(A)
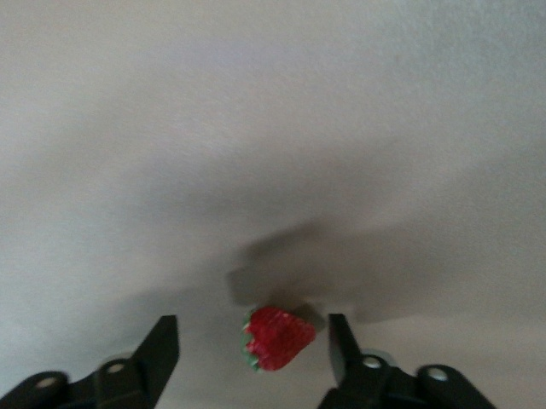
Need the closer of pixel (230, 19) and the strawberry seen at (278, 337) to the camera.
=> pixel (230, 19)
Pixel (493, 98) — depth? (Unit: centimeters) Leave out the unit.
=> 12.8
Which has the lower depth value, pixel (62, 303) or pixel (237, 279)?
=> pixel (237, 279)
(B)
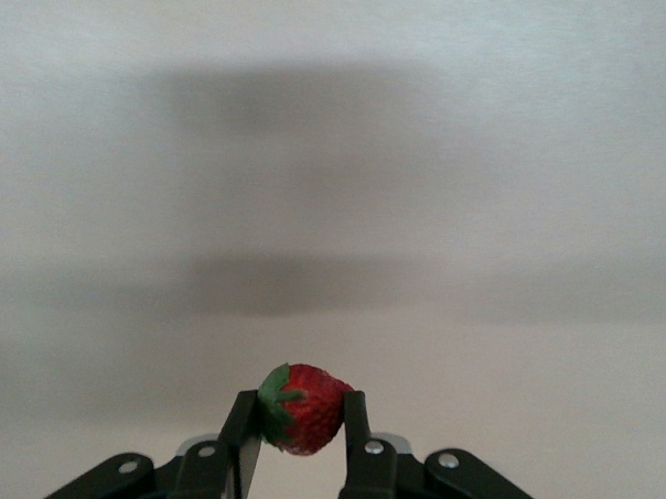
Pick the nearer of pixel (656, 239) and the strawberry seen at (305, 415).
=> strawberry seen at (305, 415)
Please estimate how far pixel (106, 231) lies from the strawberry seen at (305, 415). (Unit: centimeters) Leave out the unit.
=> 18.8
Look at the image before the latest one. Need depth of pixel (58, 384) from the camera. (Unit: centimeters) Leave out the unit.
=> 10.0
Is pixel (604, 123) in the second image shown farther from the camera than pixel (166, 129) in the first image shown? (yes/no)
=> Yes
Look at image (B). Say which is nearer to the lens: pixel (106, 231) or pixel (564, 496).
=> pixel (106, 231)
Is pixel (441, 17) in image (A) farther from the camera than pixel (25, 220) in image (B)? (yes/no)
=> No
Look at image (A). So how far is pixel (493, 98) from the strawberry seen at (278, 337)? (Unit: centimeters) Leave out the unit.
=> 14.0
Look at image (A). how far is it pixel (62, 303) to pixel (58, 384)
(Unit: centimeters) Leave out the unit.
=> 13.3
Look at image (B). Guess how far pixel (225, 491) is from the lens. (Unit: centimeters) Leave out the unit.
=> 9.9
